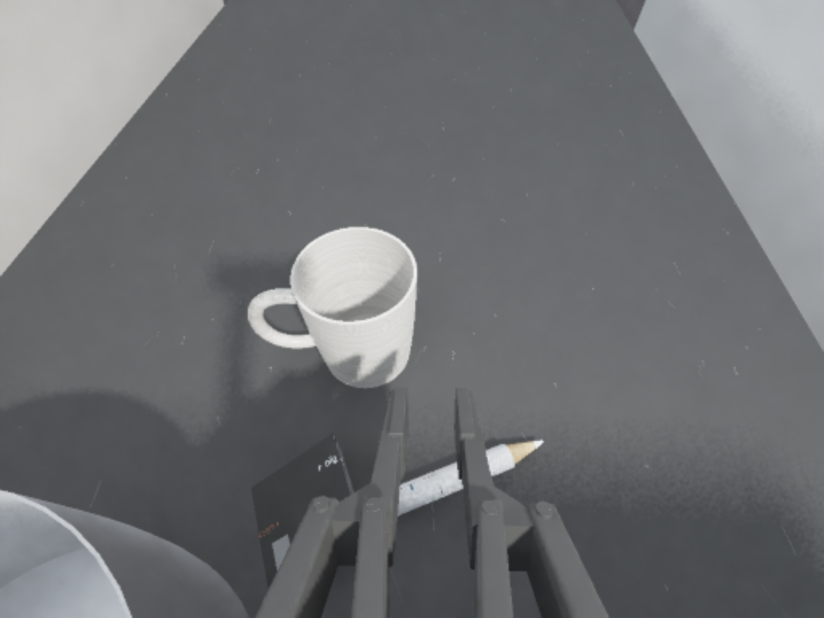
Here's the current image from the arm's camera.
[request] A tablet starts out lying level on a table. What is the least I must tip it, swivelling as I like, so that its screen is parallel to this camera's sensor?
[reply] approx. 35°
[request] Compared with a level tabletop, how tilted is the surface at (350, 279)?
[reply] approx. 87°
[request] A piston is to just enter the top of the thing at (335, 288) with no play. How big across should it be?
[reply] approx. 0.076 meters
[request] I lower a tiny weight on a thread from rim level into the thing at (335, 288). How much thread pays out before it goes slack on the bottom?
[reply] approx. 0.098 meters
